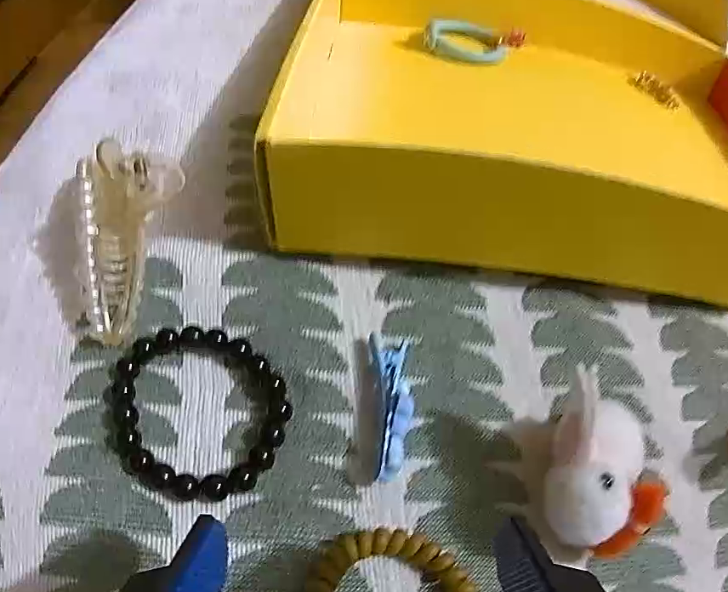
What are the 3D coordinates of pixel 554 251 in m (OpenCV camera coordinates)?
(0.076, -0.020, 0.202)

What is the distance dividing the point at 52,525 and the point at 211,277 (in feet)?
0.37

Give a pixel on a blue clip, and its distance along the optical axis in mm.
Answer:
(389, 406), 176 mm

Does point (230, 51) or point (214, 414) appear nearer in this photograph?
point (214, 414)

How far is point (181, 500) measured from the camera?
0.504ft

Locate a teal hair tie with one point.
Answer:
(464, 42)

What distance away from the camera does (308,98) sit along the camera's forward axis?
0.25 m

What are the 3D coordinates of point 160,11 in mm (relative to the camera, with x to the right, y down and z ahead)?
(-166, -248, 376)

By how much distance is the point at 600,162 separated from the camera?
0.872 ft

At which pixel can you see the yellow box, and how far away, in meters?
(520,194), 0.182 meters

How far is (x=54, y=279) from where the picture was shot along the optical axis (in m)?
0.20

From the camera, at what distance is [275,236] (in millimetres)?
205

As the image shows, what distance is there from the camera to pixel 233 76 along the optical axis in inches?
11.38

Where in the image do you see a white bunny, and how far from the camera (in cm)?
(595, 475), 14.1 cm

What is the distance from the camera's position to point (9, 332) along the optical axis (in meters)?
0.19

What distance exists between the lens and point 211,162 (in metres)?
0.24

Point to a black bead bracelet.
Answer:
[197,422]

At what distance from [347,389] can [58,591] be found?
12.4 centimetres

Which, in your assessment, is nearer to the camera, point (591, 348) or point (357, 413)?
point (357, 413)

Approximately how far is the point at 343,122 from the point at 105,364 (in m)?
0.17

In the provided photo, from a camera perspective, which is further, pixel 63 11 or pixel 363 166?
pixel 63 11

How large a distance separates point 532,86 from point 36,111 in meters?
1.08
